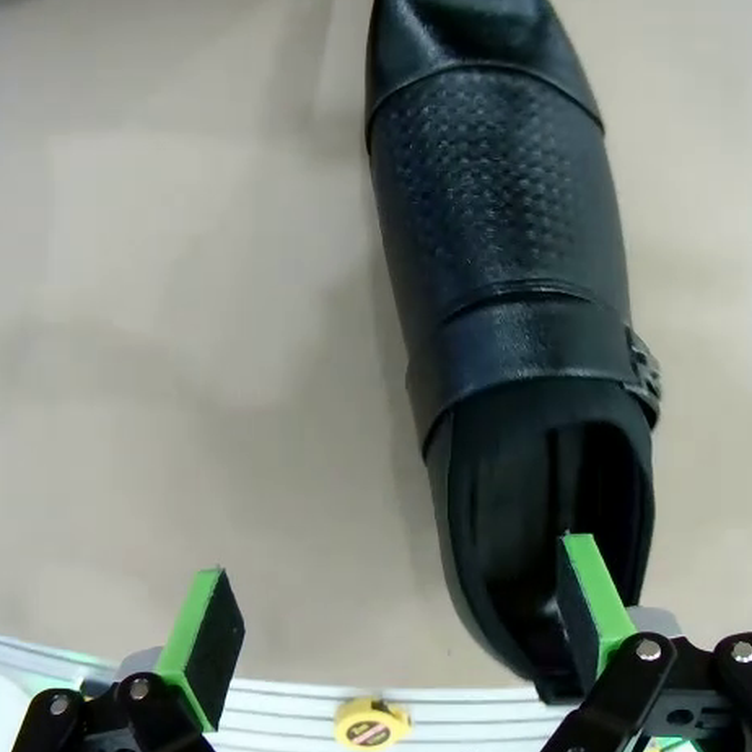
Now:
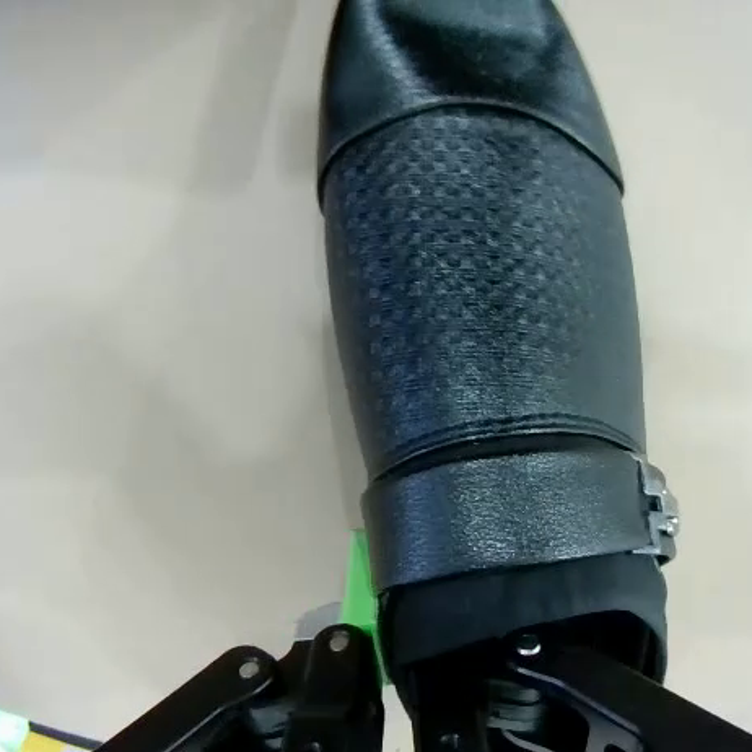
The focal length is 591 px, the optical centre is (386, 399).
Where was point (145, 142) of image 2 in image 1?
[215, 110]
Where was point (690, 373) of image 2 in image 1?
[673, 283]
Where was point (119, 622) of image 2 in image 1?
[189, 537]
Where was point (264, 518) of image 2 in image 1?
[322, 422]
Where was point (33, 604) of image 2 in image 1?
[107, 529]
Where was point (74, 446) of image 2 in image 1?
[153, 371]
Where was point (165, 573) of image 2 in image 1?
[233, 483]
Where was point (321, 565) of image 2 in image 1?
[372, 464]
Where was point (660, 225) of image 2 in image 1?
[636, 161]
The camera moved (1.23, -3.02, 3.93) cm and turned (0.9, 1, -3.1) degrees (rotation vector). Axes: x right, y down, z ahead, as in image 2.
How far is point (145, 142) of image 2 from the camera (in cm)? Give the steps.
Match in image 1: (215, 110)
Lens distortion: too large to triangulate
Depth by eye ≈ 15.9 cm
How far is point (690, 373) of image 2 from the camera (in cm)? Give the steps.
Match in image 1: (673, 283)
Lens distortion: too large to triangulate
Depth by eye ≈ 19.5 cm
